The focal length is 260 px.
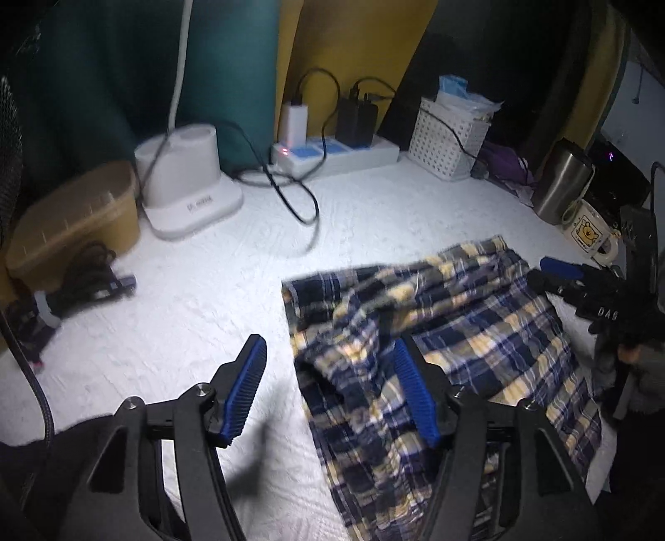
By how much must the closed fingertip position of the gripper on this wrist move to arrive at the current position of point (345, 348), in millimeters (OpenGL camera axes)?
(8, -6, -9)

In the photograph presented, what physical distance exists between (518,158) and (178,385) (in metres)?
0.600

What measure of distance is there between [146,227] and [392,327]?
24.6cm

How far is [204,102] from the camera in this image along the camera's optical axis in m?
0.189

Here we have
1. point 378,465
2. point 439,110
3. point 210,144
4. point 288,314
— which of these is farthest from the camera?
point 439,110

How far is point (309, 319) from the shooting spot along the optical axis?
0.162 metres

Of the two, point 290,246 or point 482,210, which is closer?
point 290,246

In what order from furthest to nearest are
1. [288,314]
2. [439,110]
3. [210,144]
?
[439,110] > [210,144] > [288,314]

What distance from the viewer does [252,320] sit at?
0.564 feet

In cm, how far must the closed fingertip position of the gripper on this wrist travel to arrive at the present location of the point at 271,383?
5.1

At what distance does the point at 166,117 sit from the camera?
18.3 cm

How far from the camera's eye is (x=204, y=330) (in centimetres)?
15.9

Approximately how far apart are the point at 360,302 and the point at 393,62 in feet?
1.109

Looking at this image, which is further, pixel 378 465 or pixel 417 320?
pixel 417 320

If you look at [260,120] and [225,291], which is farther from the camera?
[260,120]

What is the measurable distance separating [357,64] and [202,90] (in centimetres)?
20.2

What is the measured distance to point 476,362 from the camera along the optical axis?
156 mm

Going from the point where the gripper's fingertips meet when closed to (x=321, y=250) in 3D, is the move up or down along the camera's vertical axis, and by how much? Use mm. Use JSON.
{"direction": "up", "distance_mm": 57}

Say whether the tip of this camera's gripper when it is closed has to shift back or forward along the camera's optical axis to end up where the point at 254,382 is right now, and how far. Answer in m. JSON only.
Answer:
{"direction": "back", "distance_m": 0.033}

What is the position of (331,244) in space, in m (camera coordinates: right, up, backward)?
(0.000, 0.029, -0.234)

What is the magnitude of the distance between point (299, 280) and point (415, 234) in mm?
154

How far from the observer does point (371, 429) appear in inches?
4.76

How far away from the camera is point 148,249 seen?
0.633 feet

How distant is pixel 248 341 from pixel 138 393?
0.101 meters

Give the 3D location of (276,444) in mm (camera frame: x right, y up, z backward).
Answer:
(-31, -97, -122)

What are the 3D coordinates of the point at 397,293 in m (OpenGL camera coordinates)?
(0.045, -0.012, -0.167)

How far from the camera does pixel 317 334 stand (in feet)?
0.516
